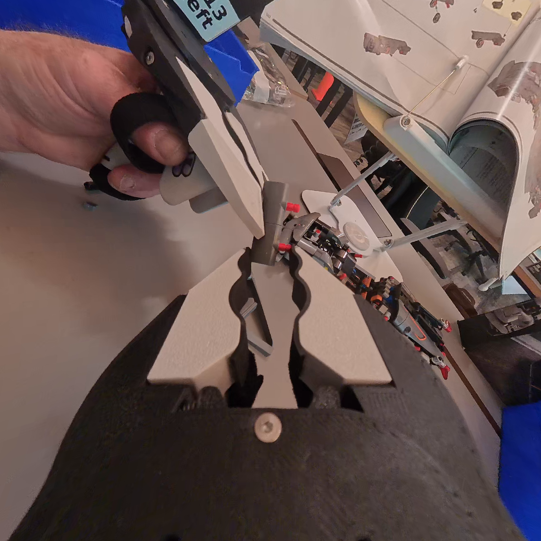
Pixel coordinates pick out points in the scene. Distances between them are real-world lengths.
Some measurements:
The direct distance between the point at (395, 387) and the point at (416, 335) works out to 26.7 centimetres.
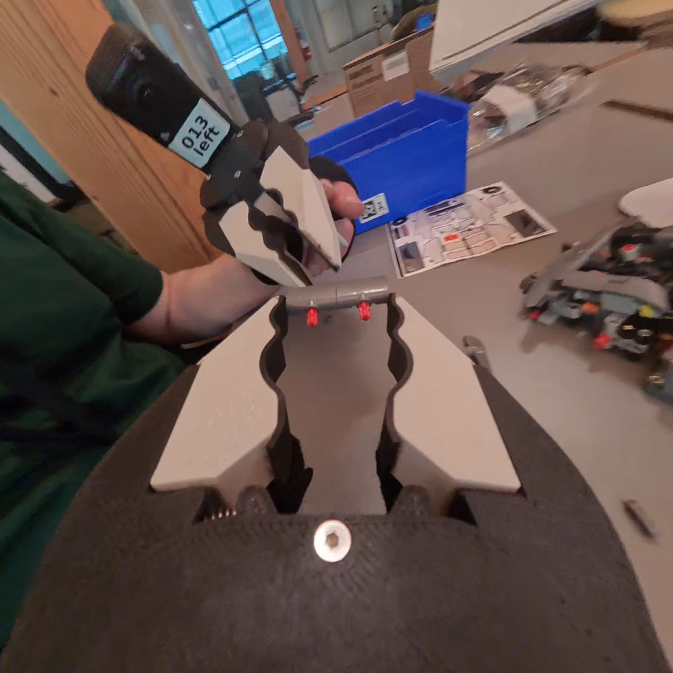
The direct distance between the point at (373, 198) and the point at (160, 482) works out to 41.9 centimetres.
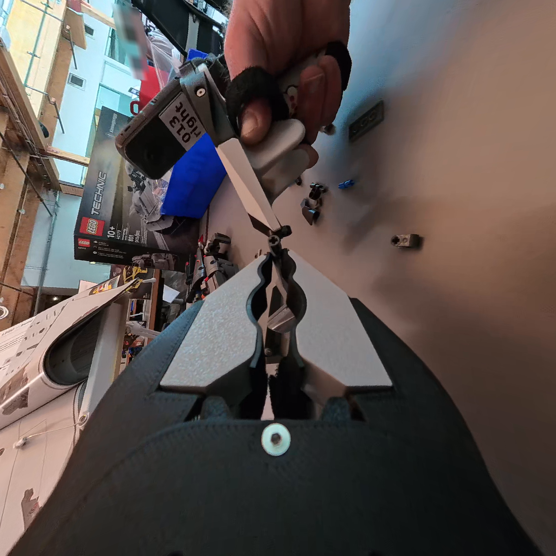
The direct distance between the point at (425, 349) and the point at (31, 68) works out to 764.4 centimetres.
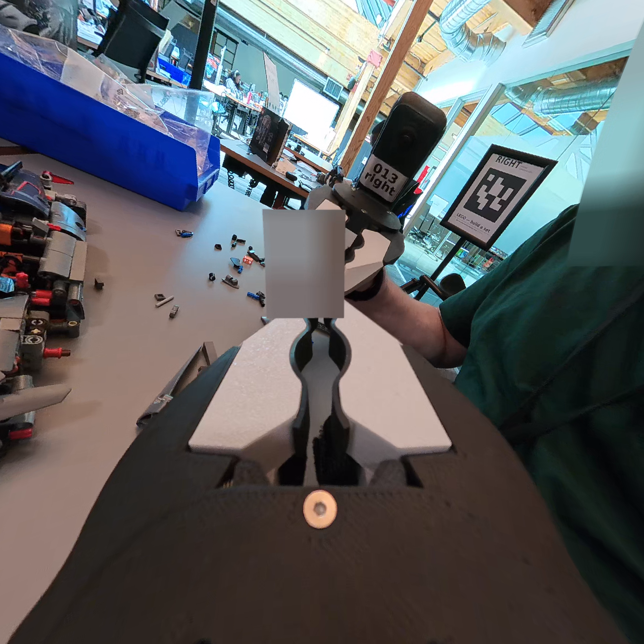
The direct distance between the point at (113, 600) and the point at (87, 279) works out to 29.7 centimetres.
